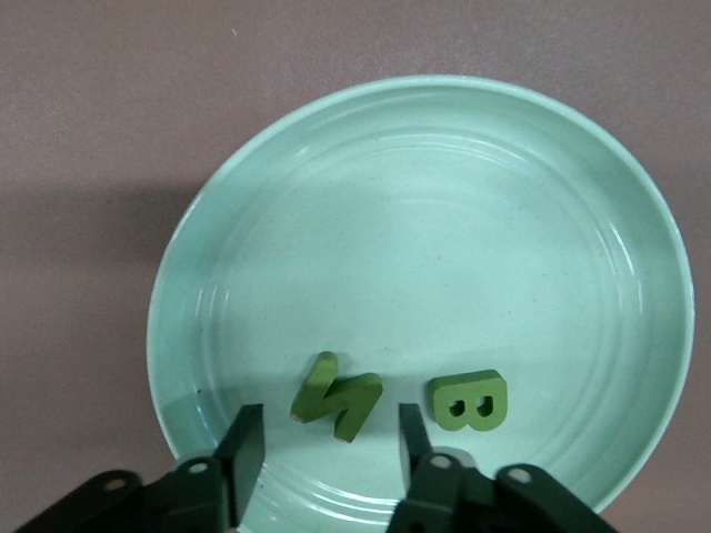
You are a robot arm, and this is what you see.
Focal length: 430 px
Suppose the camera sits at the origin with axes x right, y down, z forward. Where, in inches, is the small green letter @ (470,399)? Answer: (1.8, 2.1, 7.0)
